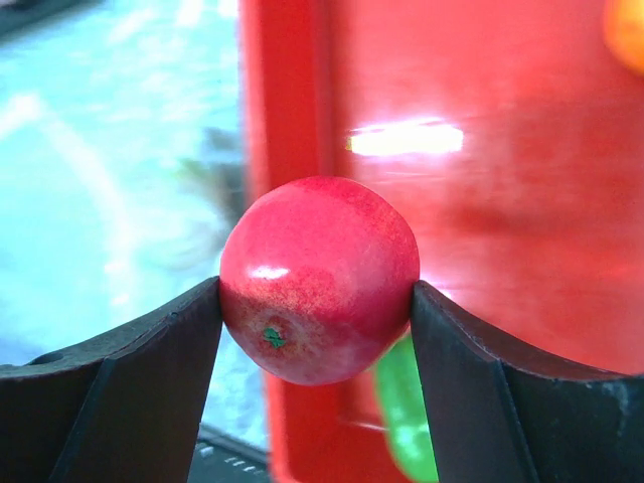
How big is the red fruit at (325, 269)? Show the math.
Physical span ≈ 7.0 cm
Edges: (246, 352), (388, 205)
Span in the image = sqrt((388 - 246)^2 + (352 - 205)^2) = 204 px
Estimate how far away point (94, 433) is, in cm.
6.8
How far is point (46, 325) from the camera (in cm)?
56.4
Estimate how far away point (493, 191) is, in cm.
26.1
